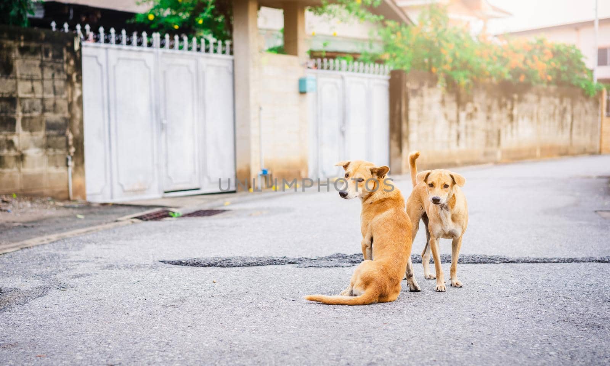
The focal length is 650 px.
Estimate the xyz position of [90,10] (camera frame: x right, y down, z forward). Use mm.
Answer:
(-5263, -4224, 15938)

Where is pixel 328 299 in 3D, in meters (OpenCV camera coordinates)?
(0.16, 0.81, 4.52)

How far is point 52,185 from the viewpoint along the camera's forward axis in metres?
10.4

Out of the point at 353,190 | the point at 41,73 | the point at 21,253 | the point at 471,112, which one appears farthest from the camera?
the point at 471,112

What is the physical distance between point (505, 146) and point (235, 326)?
1898 centimetres

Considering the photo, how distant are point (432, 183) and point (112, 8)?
1440 centimetres

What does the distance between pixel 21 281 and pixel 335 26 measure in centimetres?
1765

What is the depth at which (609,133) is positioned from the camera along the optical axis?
92.9 ft

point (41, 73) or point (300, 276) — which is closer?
point (300, 276)

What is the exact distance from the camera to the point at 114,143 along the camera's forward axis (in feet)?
36.3

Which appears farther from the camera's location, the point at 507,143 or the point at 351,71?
the point at 507,143

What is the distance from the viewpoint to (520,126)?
22328 mm

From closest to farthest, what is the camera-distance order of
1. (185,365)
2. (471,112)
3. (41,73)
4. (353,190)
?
(185,365), (353,190), (41,73), (471,112)

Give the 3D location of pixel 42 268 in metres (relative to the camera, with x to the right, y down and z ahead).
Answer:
(-2.41, 0.79, 5.97)

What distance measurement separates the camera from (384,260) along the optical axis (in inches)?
177

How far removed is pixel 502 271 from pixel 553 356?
224 cm

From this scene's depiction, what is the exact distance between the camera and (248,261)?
6.19 m

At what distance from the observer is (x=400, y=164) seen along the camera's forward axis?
16.9 meters

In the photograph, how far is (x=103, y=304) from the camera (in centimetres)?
470

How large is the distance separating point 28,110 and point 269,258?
5679 millimetres

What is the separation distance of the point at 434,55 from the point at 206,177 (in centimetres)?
892

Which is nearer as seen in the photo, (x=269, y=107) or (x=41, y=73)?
(x=41, y=73)

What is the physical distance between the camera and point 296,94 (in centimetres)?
1395
